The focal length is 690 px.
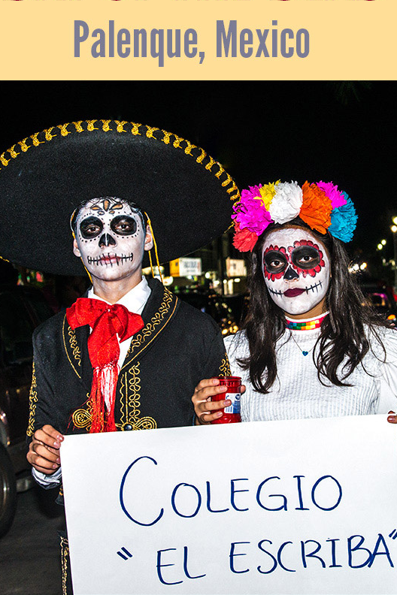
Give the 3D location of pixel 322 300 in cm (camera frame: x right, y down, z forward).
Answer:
(54, 1, 303)

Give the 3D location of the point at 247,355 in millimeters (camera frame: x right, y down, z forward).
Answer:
(220, 260, 3087)

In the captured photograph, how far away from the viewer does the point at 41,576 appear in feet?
16.1

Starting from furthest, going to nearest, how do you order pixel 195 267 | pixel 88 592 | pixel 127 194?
pixel 195 267, pixel 127 194, pixel 88 592

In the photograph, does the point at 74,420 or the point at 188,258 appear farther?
the point at 188,258

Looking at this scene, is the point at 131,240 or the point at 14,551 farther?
the point at 14,551

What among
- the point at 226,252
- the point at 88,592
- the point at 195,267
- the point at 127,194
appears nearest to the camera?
the point at 88,592

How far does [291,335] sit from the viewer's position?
304cm

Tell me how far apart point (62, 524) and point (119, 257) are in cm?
111

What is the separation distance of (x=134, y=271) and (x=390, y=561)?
147 cm

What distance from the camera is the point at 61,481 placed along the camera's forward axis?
2.76 meters

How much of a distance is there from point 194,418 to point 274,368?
15.8 inches

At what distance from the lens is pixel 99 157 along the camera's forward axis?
289 cm

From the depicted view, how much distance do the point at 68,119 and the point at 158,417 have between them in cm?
633

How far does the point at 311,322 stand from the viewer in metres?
3.00

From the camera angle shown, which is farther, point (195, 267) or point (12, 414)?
point (195, 267)

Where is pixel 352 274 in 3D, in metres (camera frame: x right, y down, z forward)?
(0.70, -0.10, 3.15)

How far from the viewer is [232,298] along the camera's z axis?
16.9 metres

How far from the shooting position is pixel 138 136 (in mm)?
2808

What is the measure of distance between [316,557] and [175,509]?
1.74 ft

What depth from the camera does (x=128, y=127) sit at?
280cm

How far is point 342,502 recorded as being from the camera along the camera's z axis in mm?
2497

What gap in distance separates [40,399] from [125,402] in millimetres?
365
